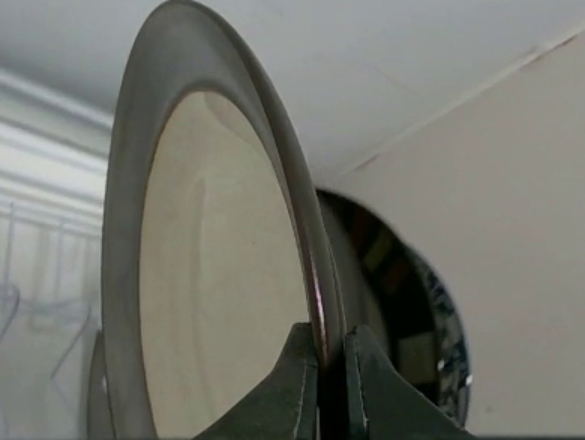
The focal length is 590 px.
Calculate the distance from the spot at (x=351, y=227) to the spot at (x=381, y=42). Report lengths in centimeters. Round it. 22
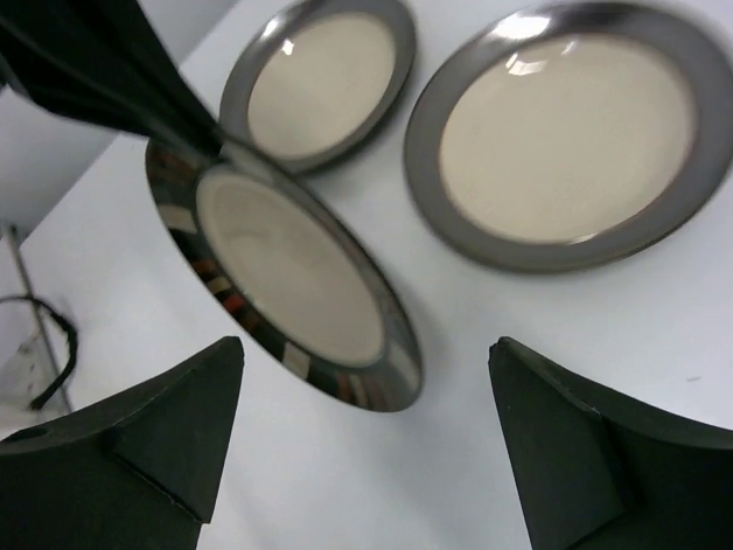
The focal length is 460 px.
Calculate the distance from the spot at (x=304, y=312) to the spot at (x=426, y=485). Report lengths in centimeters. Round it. 14
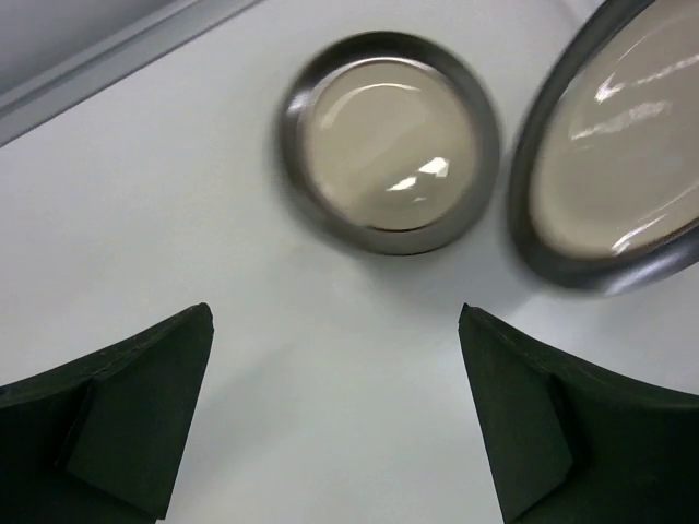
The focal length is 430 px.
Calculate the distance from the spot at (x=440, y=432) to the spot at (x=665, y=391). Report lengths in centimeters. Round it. 38
